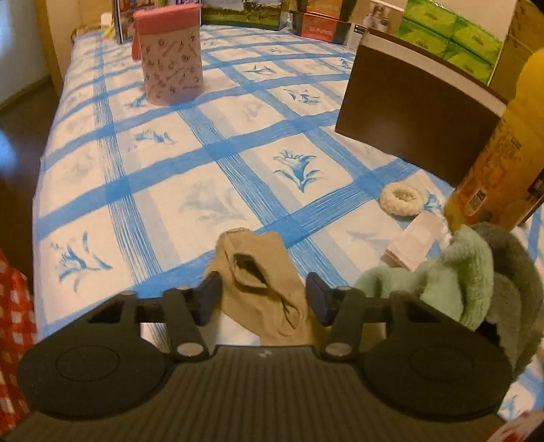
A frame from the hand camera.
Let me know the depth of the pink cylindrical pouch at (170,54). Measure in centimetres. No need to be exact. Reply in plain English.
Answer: The camera is 26 cm from the pink cylindrical pouch at (170,54).
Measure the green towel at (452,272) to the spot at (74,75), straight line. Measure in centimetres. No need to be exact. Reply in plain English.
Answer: Estimated: 73 cm.
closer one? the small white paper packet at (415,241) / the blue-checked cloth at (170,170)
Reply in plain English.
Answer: Going with the small white paper packet.
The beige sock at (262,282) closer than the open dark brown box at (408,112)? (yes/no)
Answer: yes
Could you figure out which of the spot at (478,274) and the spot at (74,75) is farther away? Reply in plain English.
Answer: The spot at (74,75) is further away.
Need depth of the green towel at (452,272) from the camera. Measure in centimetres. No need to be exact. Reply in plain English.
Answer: It's 10 cm away.
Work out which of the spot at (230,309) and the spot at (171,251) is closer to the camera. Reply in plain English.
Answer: I'd say the spot at (230,309).
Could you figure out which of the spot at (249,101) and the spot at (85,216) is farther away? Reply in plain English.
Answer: The spot at (249,101) is the farther one.
